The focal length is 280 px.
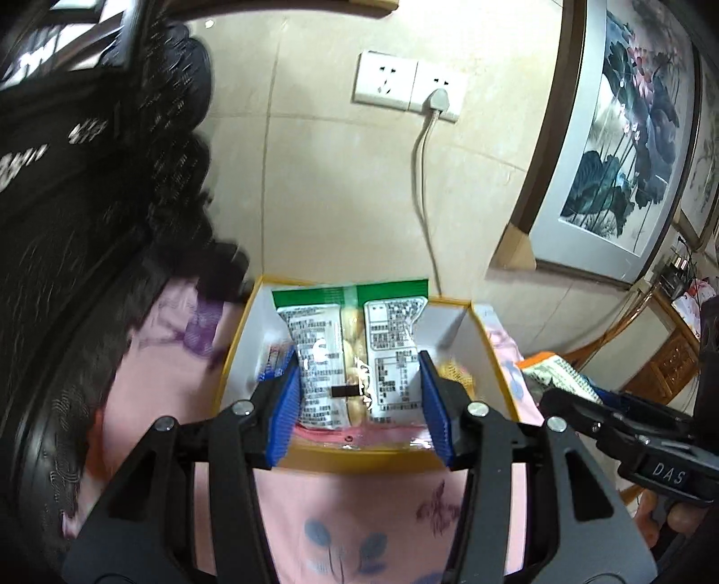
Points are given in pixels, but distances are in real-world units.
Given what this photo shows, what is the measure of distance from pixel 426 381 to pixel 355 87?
418 mm

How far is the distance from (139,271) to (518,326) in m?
0.907

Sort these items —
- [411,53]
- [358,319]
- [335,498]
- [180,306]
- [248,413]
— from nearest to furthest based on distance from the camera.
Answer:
[248,413]
[358,319]
[335,498]
[411,53]
[180,306]

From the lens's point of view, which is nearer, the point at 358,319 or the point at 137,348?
the point at 358,319

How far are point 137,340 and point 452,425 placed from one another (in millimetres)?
503

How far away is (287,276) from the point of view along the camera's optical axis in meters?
0.551

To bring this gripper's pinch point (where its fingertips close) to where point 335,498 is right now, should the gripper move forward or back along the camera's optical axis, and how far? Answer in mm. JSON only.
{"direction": "forward", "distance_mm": 125}

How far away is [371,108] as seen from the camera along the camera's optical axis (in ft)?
1.193

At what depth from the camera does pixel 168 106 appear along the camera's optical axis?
0.255m

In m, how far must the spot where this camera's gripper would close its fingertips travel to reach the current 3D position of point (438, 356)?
0.366

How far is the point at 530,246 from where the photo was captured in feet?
1.539

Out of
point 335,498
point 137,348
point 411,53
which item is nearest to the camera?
point 335,498

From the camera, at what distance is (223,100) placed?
1.080ft

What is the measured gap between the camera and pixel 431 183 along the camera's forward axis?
1.456 feet

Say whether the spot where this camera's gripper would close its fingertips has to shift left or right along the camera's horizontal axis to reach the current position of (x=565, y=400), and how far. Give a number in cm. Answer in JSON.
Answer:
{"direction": "right", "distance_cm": 10.9}

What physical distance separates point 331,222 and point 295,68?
279 mm

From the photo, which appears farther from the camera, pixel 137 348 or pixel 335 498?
pixel 137 348

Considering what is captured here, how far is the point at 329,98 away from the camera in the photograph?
13.73 inches

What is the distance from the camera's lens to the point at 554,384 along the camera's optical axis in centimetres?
12.0

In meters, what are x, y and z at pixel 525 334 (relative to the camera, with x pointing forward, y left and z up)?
(0.725, -0.508, -0.146)

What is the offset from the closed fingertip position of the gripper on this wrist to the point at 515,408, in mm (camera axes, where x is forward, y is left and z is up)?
(129, -180, -105)

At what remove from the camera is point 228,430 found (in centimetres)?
6.3

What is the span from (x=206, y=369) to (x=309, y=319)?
33.8 cm

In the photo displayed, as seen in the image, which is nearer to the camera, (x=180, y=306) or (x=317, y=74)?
(x=317, y=74)

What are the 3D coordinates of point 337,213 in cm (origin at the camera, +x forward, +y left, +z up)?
(47.3, 3.9, 13.0)

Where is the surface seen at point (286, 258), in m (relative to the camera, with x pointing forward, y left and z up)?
(0.524, 0.143, 0.057)

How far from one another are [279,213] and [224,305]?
0.199m
